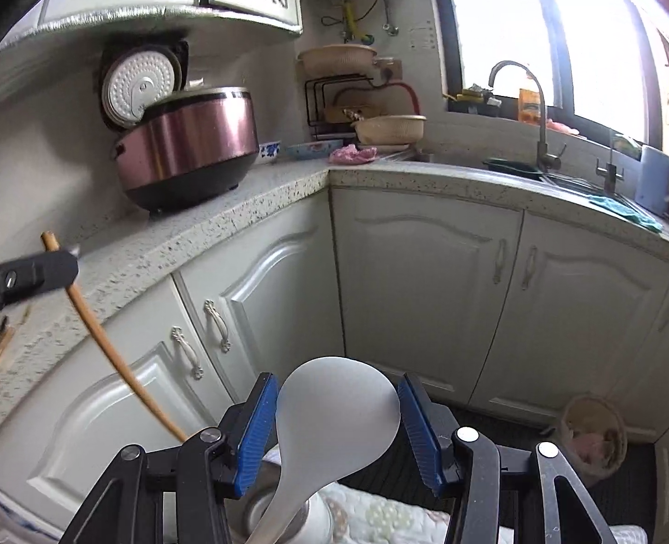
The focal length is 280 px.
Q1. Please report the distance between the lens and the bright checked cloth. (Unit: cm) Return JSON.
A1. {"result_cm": null}

Q2. The spot at 535,493 closer than 2.3 cm to the lens? Return JSON.
A2. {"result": false}

